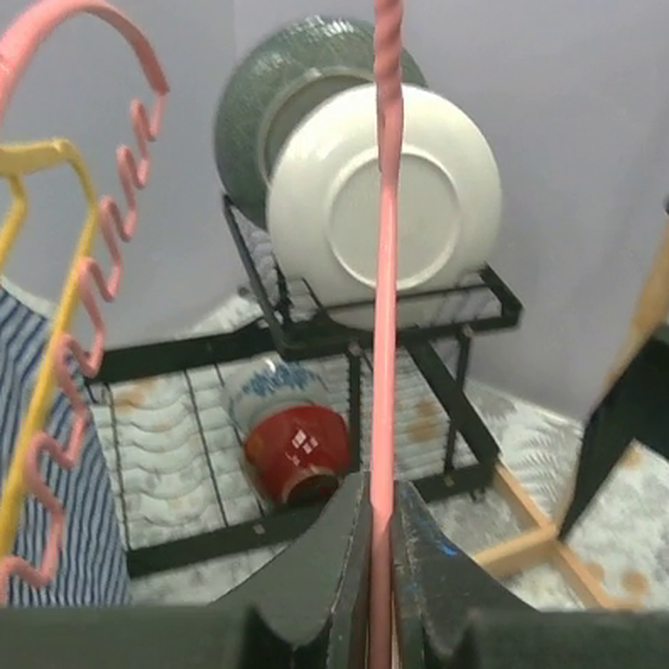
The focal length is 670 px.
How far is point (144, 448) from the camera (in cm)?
71.9
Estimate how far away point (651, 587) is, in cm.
64.4
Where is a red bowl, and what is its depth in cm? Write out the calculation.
Pixel: (296, 451)
Opposite edges: (285, 411), (315, 501)
Size in the image = sqrt((315 - 285)**2 + (501 - 411)**2) = 95 px
True size ~ 9.0 cm
Distance from the camera = focal length * true size / size in the image = 670 * 9.0 / 95 = 63.5 cm
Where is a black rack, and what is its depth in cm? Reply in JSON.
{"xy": [195, 539], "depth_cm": 58.4}
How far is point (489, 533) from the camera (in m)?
0.682
